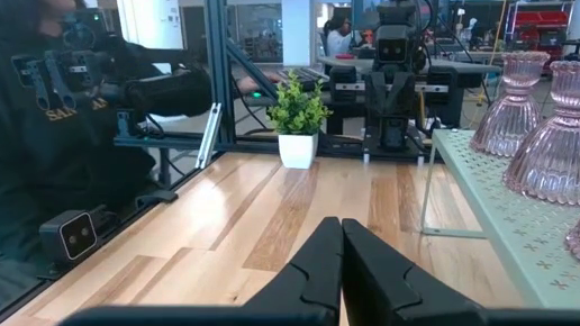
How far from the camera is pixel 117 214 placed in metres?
0.550

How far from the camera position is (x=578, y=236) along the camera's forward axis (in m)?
0.182

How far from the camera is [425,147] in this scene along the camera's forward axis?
737mm

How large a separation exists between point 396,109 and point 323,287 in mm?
678

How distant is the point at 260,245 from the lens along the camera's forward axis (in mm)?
448

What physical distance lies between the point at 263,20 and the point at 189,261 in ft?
12.903

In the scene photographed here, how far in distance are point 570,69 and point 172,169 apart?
2.082ft

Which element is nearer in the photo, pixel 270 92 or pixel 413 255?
pixel 413 255

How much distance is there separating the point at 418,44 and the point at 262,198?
339mm

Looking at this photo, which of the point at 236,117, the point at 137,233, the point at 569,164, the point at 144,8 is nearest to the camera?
the point at 569,164

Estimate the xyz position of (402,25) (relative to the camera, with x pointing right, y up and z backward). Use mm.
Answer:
(174, 212, -561)

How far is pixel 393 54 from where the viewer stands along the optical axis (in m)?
0.557

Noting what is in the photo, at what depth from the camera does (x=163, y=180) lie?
0.666 metres

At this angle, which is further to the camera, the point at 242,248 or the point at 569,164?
the point at 242,248

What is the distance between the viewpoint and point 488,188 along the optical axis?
266 mm

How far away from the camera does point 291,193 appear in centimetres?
58.8

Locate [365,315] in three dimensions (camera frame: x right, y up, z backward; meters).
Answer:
(0.016, -0.032, -0.075)

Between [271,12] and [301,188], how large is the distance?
374.4 cm

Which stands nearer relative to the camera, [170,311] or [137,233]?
[170,311]

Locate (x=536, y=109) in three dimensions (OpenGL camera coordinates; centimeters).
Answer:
(22.9, 5.0, -33.0)

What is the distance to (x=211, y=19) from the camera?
2.374 feet

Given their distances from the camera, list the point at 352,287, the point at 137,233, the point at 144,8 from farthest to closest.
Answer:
1. the point at 144,8
2. the point at 137,233
3. the point at 352,287

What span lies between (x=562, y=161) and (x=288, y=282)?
0.256m
